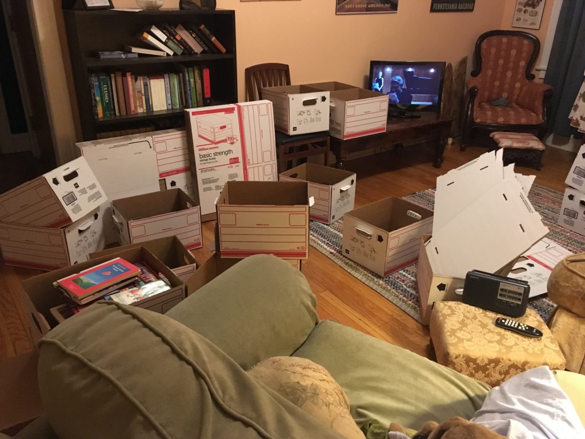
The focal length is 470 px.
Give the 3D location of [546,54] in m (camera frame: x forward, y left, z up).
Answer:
(4.74, -2.55, 1.66)

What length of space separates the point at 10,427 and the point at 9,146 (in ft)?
11.9

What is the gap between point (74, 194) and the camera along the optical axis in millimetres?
2527

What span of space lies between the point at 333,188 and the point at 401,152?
1946mm

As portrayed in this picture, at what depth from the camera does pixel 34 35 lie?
2.89 meters

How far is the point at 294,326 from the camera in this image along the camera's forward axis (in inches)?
57.0

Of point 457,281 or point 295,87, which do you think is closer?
point 457,281

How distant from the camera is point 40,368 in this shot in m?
0.81

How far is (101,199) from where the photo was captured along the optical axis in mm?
2678

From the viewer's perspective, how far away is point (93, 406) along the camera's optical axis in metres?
0.74

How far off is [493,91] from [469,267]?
10.7 ft

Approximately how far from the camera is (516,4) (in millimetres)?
4887

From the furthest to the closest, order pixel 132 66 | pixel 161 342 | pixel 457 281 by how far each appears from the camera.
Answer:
pixel 132 66
pixel 457 281
pixel 161 342

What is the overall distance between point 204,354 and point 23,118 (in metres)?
4.22

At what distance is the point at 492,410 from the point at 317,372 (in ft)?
1.39

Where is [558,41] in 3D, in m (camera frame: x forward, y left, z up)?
(4.58, -2.58, 1.73)

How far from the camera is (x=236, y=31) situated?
11.2ft

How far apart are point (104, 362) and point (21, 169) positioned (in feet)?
12.4

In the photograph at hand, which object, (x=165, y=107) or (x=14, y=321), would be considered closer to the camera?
(x=14, y=321)

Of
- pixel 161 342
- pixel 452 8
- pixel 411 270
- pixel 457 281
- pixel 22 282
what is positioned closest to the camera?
pixel 161 342

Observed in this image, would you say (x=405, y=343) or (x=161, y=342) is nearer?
(x=161, y=342)

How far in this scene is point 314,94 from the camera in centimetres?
335

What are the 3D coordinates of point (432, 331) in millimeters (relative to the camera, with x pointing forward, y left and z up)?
(2021, -598, -480)
